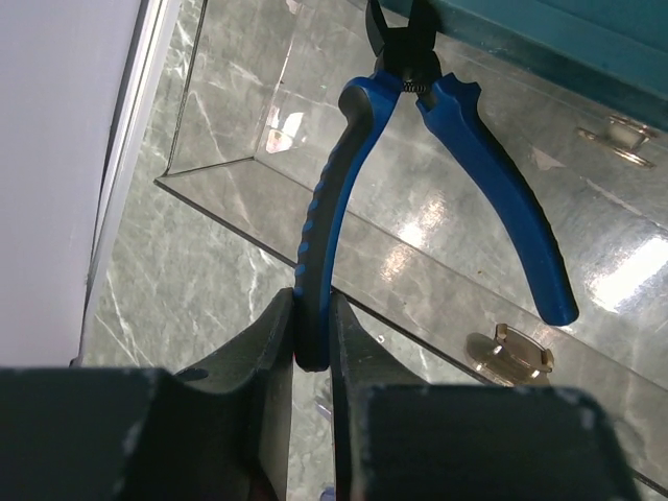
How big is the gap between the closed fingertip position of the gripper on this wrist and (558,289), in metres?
0.09

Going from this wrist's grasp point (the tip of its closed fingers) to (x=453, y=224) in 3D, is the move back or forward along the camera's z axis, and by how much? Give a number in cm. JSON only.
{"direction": "forward", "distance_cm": 13.3}

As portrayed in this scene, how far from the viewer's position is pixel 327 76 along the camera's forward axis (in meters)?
0.29

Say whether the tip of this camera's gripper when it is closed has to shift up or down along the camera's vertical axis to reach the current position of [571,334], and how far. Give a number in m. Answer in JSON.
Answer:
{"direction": "down", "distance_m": 0.037}

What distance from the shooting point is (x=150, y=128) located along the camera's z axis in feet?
1.18

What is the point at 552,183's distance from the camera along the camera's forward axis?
251mm

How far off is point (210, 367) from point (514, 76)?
246mm

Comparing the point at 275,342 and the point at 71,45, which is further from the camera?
the point at 71,45

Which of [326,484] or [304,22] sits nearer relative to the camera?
[304,22]

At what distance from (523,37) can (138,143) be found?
1.154 feet

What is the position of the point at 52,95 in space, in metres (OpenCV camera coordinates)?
(-0.207, -0.117, 0.298)

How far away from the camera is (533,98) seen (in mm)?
242

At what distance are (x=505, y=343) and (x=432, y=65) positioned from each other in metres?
0.11

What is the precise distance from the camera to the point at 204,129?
0.34 meters

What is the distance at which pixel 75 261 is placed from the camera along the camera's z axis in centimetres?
42.5

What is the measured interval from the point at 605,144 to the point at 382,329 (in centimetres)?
19.6

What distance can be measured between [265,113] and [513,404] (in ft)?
1.02

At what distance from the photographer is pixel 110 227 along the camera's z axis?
1.365ft

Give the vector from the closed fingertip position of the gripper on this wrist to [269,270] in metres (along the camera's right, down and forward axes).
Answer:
(-0.048, -0.002, 0.206)

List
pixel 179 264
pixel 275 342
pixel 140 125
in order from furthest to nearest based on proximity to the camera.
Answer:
pixel 179 264, pixel 140 125, pixel 275 342

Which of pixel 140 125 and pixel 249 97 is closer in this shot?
pixel 249 97

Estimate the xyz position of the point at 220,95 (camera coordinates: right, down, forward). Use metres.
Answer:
(-0.089, -0.125, 0.323)

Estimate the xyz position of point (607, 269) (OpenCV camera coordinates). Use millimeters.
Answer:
(173, 10, 254)

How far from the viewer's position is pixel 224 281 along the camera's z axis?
0.38 meters

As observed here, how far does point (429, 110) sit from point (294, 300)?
0.295 ft

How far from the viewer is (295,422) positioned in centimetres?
39.7

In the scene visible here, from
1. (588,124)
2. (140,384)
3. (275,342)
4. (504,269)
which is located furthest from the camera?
(504,269)
